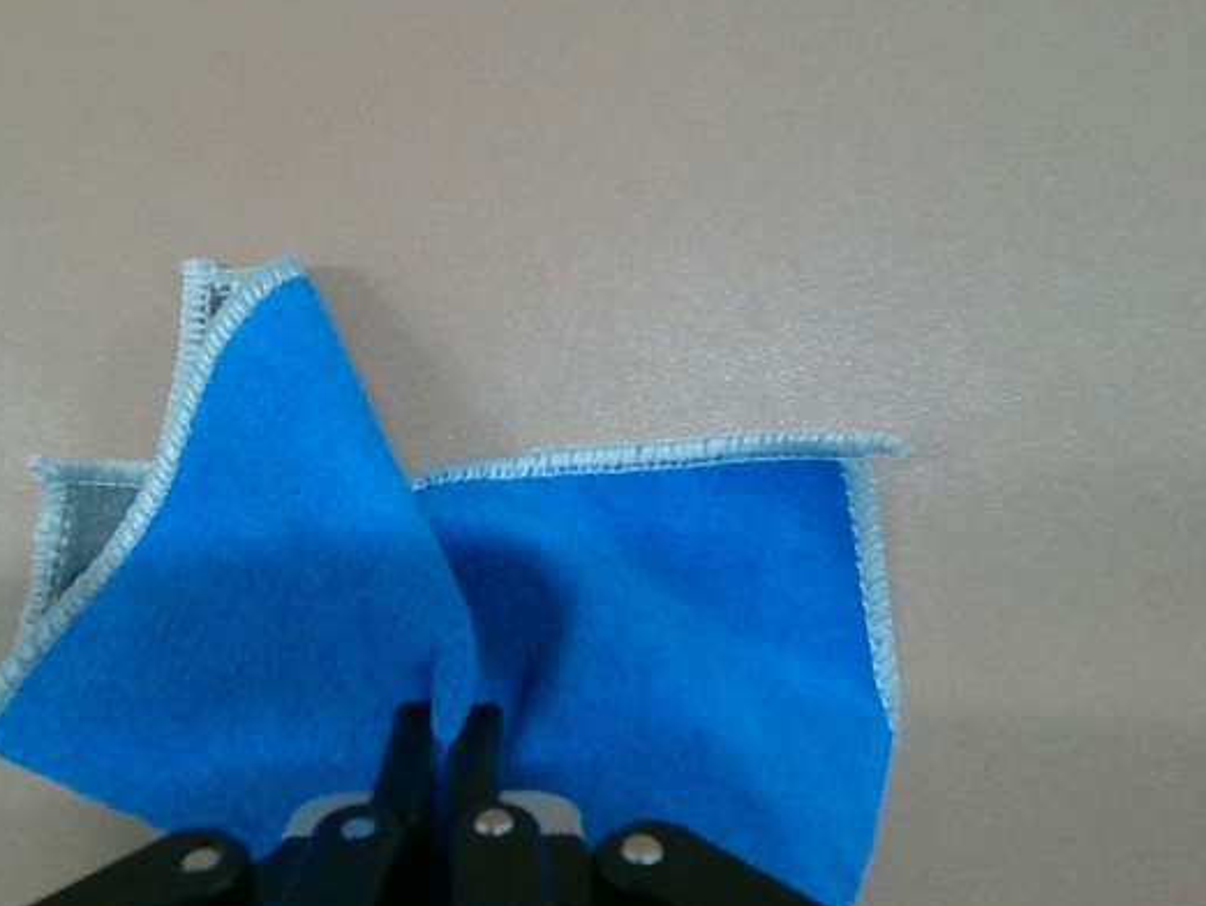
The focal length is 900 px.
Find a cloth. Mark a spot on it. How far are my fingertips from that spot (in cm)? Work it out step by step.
Where the fingertips would meet: pixel (450, 749), depth ≈ 16.4 cm
Cloth: pixel (666, 606), depth ≈ 18.0 cm
Forward = object depth − fingertip depth = 18.0 − 16.4 = 1.6 cm
Right of the fingertips ≈ 4.2 cm
Down from the fingertips ≈ -2.3 cm
Straight-line distance = √(forward² + right² + down²) = √(1.6² + 4.2² + (-2.3)²) = 5.0 cm
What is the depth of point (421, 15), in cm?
20.6
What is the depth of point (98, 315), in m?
0.204
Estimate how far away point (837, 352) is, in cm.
19.5
